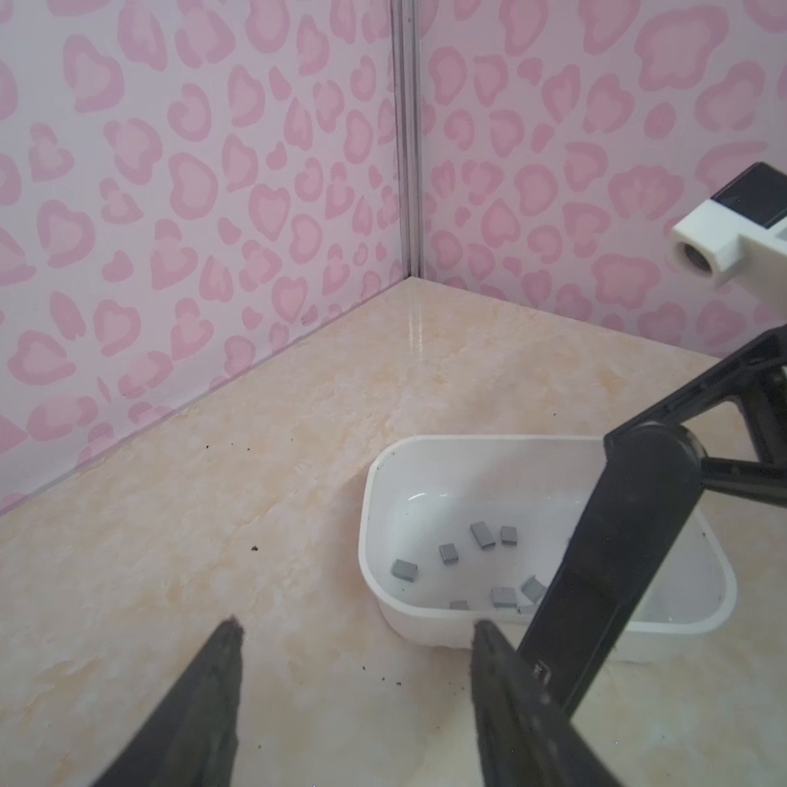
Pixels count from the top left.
the white tray near x=490, y=443 horizontal side vs hand ... Right
